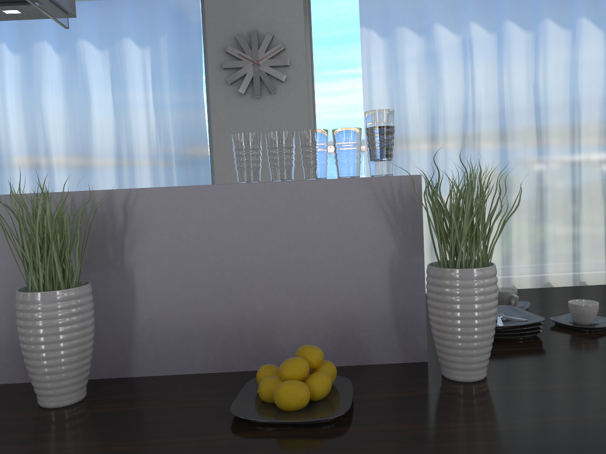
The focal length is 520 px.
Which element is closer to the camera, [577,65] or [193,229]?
[193,229]

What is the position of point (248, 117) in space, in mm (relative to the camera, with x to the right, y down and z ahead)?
(-418, -847, 4047)

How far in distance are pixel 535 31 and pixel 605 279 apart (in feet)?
6.69

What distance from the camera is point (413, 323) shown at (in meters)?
1.25

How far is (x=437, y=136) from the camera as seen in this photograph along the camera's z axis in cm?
418

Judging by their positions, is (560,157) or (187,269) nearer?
(187,269)

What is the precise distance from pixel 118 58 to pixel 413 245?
359 cm

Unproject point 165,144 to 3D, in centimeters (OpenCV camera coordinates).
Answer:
(-108, -65, 414)

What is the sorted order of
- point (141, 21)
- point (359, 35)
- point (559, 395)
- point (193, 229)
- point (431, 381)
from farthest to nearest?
point (359, 35)
point (141, 21)
point (193, 229)
point (431, 381)
point (559, 395)

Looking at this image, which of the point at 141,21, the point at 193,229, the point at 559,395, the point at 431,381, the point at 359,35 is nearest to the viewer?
the point at 559,395

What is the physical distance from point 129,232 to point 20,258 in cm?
24

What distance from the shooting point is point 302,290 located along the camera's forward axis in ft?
4.07

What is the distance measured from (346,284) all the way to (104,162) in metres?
3.40

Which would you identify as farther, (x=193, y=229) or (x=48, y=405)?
(x=193, y=229)

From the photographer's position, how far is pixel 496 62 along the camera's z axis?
13.4 feet

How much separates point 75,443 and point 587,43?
14.9ft

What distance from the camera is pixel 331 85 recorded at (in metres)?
4.32

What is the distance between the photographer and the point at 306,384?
1012 millimetres

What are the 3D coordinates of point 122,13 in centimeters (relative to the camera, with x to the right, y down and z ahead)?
(-141, -166, 409)

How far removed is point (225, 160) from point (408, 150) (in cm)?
145

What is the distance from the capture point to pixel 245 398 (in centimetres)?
104

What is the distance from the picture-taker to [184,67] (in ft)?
13.3

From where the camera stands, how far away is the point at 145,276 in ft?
4.04
